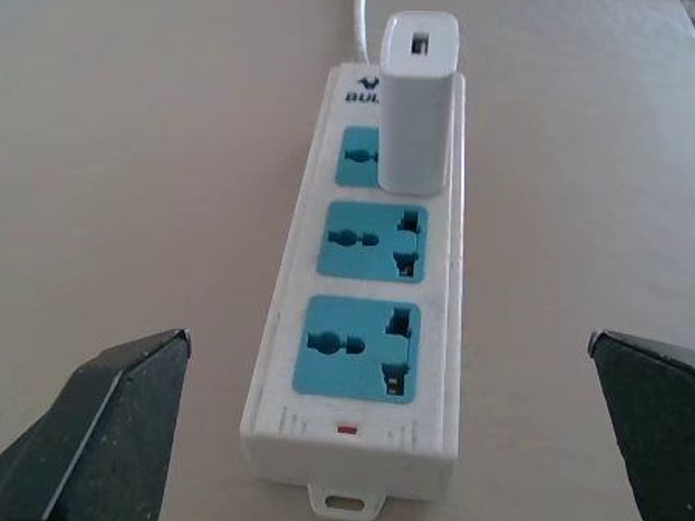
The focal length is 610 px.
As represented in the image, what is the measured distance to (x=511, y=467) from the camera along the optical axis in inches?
7.39

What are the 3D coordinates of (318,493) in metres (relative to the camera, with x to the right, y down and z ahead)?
(-0.008, 0.067, 0.171)

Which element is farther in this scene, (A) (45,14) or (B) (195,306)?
(A) (45,14)

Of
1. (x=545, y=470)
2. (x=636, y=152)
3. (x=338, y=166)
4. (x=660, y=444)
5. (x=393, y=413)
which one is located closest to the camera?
(x=660, y=444)

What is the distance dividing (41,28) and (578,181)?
31.1cm

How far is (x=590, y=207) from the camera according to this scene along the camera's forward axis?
26.1 cm

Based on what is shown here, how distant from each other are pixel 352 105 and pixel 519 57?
13.5 centimetres

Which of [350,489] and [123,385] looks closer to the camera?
[123,385]

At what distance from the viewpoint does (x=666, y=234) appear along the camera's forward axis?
0.250m

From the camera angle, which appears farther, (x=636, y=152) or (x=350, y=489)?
(x=636, y=152)

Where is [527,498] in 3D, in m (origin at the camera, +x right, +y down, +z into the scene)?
(0.055, 0.073, 0.181)

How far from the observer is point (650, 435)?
0.280 ft

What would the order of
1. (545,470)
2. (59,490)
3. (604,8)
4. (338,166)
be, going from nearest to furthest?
(59,490)
(545,470)
(338,166)
(604,8)

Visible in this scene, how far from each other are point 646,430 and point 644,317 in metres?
0.152

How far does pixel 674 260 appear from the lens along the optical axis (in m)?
0.241

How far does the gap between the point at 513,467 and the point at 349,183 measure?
109 millimetres

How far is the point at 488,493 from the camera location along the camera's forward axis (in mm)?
183

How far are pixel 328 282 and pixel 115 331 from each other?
0.088m

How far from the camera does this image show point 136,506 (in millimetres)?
76

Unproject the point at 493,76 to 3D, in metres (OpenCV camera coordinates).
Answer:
(0.075, -0.095, 0.323)

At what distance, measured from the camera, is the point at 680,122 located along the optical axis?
0.296 meters

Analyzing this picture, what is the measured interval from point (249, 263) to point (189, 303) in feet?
0.095

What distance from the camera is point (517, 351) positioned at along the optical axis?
215mm
